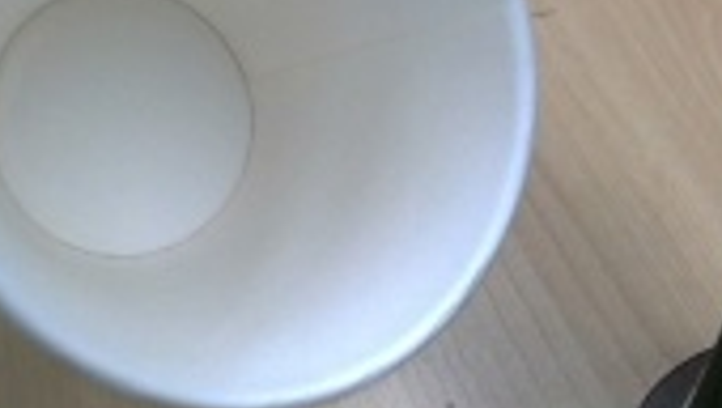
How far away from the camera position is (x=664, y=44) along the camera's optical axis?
0.38 metres

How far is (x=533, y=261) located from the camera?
309 millimetres

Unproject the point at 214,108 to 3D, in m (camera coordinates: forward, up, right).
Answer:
(0.193, 0.020, -0.031)

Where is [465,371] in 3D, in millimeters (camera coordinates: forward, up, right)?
(280, -50, 30)

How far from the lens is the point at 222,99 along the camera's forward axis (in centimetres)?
19.3

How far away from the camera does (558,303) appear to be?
0.30 meters

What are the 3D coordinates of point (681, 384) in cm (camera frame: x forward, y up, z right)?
(26.7, -5.0, 8.7)

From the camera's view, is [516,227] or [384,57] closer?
[384,57]

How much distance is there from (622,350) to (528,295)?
0.03 meters

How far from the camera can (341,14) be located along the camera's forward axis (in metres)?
0.17

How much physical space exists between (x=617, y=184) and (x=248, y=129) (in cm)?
17.6

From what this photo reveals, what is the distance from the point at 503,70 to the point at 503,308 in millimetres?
162

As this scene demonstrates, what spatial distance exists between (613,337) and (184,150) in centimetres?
15.7

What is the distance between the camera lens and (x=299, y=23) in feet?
0.57

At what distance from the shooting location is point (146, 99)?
0.619 ft

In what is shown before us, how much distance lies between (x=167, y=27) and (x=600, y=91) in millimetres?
217

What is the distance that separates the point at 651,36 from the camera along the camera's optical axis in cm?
38.6

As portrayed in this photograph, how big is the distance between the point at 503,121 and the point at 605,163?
204 millimetres

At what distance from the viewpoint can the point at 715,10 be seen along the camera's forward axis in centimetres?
39.6
